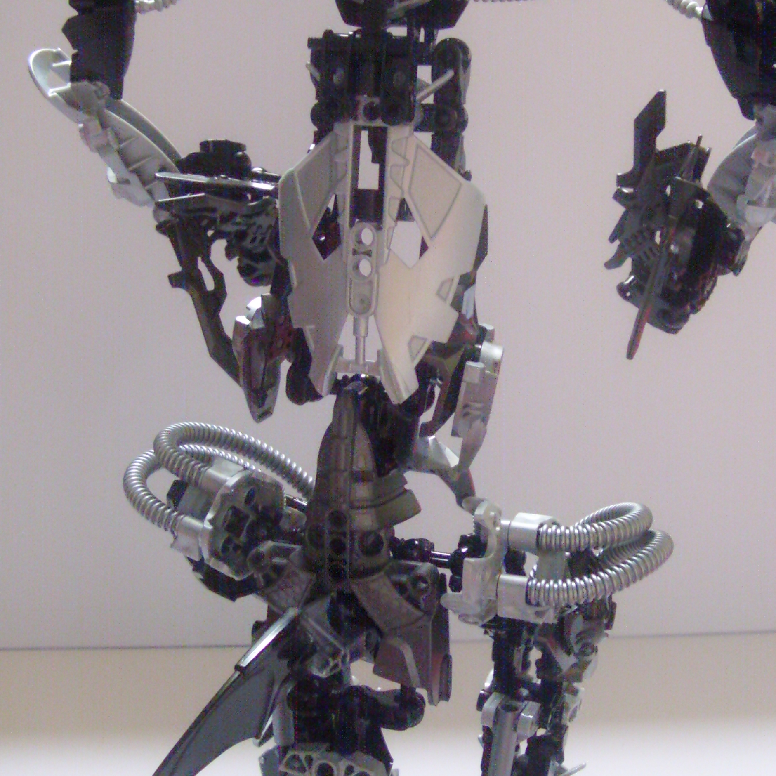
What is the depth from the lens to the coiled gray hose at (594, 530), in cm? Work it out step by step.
Edge pixels: (537, 546), (652, 516)
True span across the line of sight ≈ 3.6 cm
Apparent span = √((652 - 537)² + (546 - 516)²) = 119 px
Focal length ≈ 1200 px
Distance = focal length × true span / apparent span = 1200 × 3.6 / 119 = 36.3 cm
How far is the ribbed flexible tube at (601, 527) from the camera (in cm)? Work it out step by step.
Edge pixels: (537, 545), (652, 516)
True span across the line of sight ≈ 3.6 cm
Apparent span = √((652 - 537)² + (545 - 516)²) = 119 px
Distance = focal length × true span / apparent span = 1200 × 3.6 / 119 = 36.3 cm
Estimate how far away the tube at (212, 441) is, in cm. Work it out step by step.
Edge pixels: (132, 504), (295, 463)
True span across the line of sight ≈ 5.2 cm
Apparent span = √((295 - 132)² + (504 - 463)²) = 168 px
Distance = focal length × true span / apparent span = 1200 × 5.2 / 168 = 37.1 cm
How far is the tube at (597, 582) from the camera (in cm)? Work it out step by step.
Edge pixels: (527, 603), (672, 543)
True span across the line of sight ≈ 4.8 cm
Apparent span = √((672 - 527)² + (603 - 543)²) = 157 px
Distance = focal length × true span / apparent span = 1200 × 4.8 / 157 = 36.7 cm
